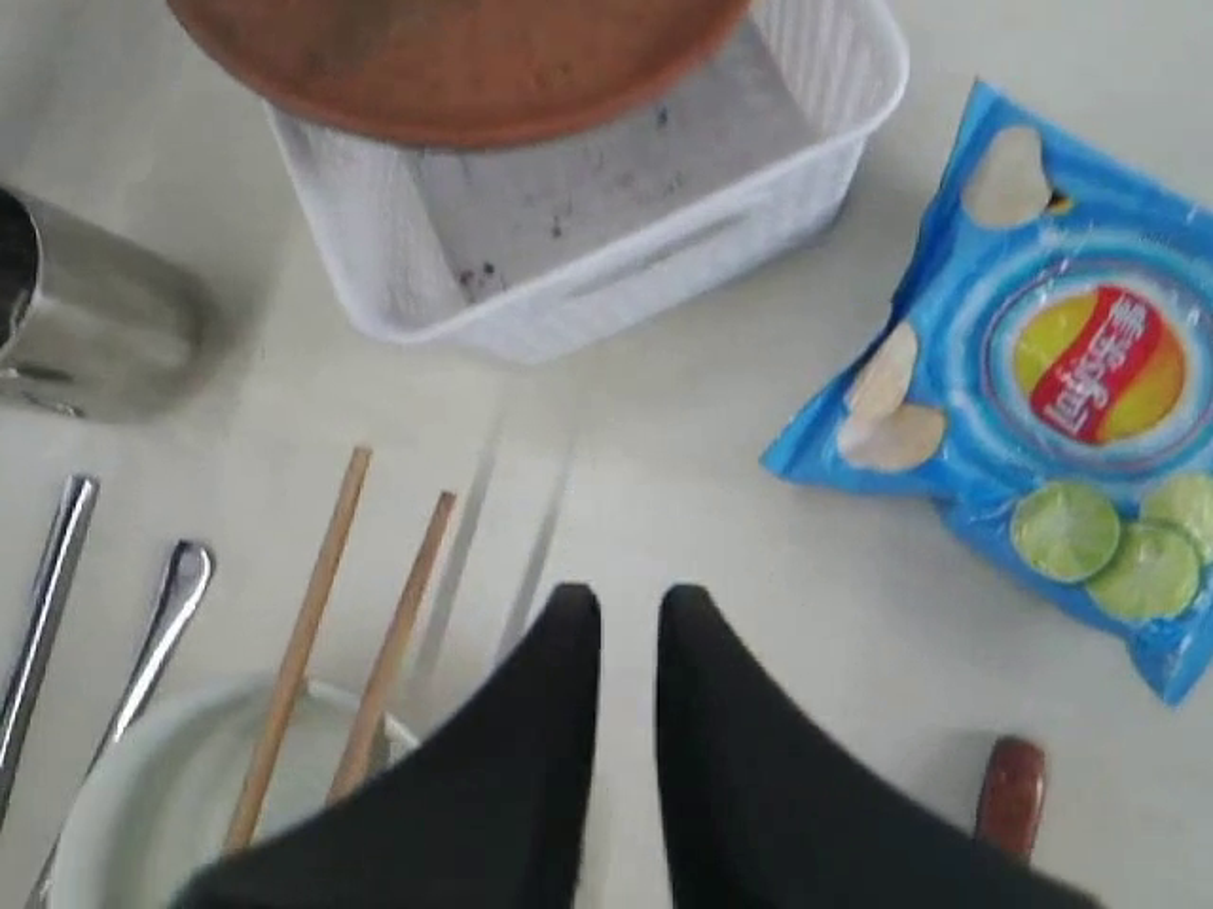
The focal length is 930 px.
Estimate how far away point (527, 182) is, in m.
0.327
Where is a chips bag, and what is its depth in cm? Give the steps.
Pixel: (1030, 392)
Opposite edges: (987, 556), (1190, 202)
Span in pixels = √((1190 - 987)² + (556 - 202)²) = 408 px
Physical span ≈ 10.6 cm
Distance = focal length × physical span / span in pixels = 930 × 10.6 / 408 = 24.2 cm
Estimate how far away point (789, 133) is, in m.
0.310
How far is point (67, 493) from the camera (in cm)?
34.1
